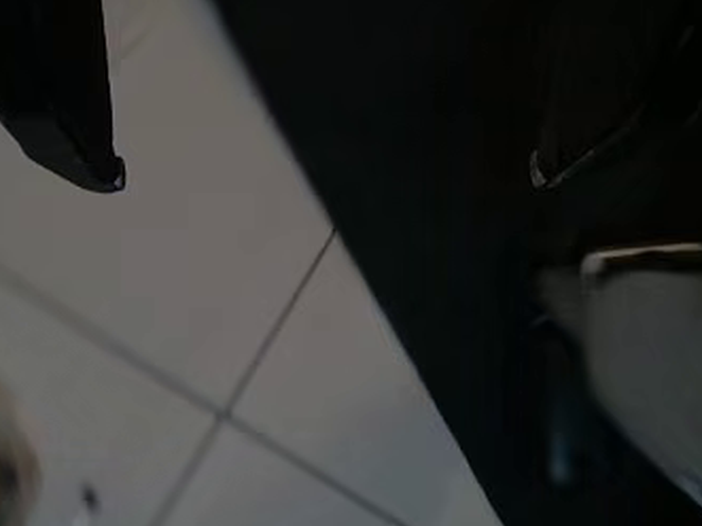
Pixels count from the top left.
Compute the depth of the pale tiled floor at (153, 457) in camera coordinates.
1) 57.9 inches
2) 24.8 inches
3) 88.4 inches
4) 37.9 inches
2

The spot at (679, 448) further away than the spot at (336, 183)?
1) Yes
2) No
2

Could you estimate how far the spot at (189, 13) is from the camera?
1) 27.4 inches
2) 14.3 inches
1

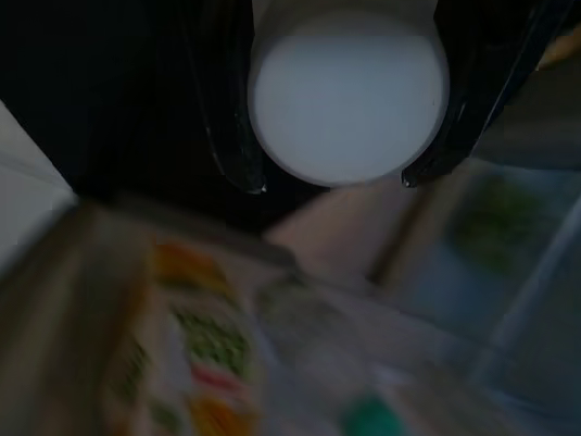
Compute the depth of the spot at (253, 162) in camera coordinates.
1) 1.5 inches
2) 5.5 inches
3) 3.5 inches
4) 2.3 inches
3

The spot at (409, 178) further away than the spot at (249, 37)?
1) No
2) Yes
2

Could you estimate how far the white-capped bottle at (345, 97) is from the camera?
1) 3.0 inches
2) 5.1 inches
1

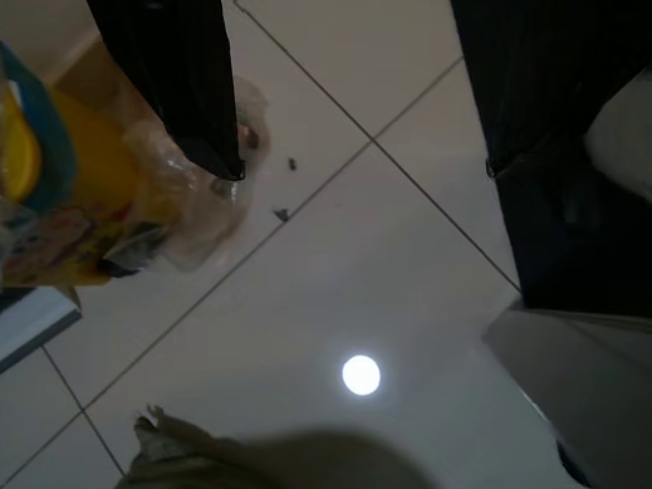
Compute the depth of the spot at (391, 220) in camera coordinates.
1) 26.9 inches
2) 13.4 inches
1

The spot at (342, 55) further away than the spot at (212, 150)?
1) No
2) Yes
2

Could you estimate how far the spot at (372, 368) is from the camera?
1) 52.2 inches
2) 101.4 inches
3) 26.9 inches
3

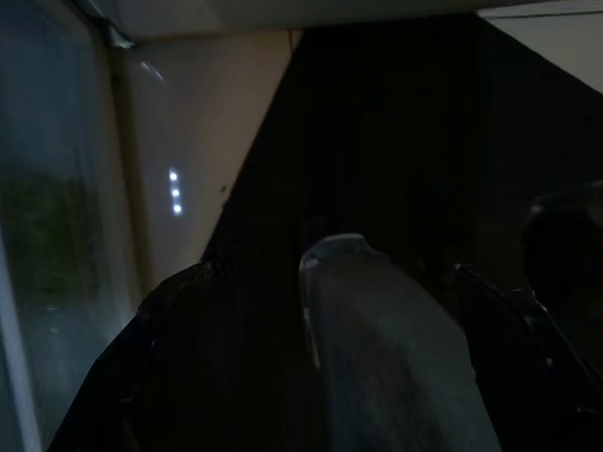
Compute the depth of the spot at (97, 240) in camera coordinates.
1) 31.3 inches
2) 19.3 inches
2

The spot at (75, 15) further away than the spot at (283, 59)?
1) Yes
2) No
2

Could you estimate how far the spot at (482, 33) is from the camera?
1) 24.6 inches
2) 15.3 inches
1

